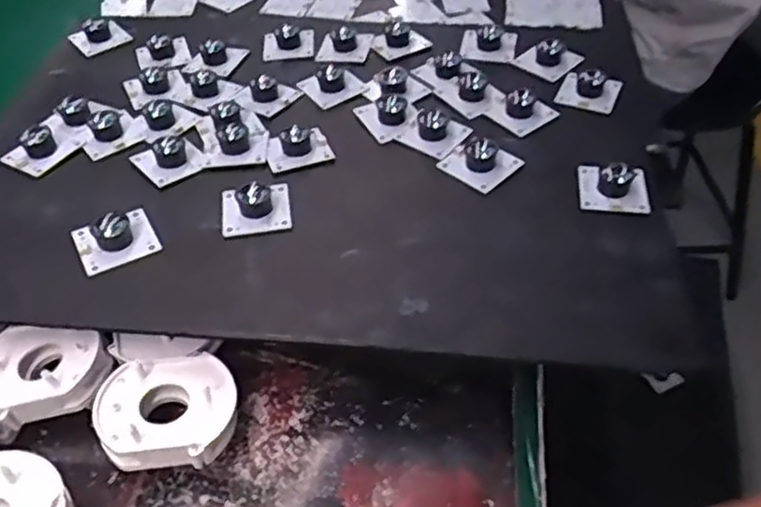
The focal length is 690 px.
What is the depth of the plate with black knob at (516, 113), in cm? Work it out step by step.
Edges: (498, 91), (547, 123)
Physical size: about 4.3 cm
Apparent size = sqrt((547 - 498)^2 + (123 - 91)^2) = 59 px
Depth = focal length * physical size / apparent size = 690 * 4.3 / 59 = 50.3 cm
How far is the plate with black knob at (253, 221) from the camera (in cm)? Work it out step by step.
Edges: (221, 210), (291, 210)
Physical size: about 4.4 cm
Apparent size = 291 - 221 = 70 px
Depth = focal length * physical size / apparent size = 690 * 4.4 / 70 = 43.4 cm
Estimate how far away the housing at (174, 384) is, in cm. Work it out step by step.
Edges: (91, 411), (237, 411)
Physical size: about 7.8 cm
Apparent size = 237 - 91 = 146 px
Depth = focal length * physical size / apparent size = 690 * 7.8 / 146 = 36.9 cm
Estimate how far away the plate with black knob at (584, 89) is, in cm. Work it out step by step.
Edges: (561, 83), (618, 96)
Physical size: about 4.5 cm
Apparent size = sqrt((618 - 561)^2 + (96 - 83)^2) = 58 px
Depth = focal length * physical size / apparent size = 690 * 4.5 / 58 = 53.5 cm
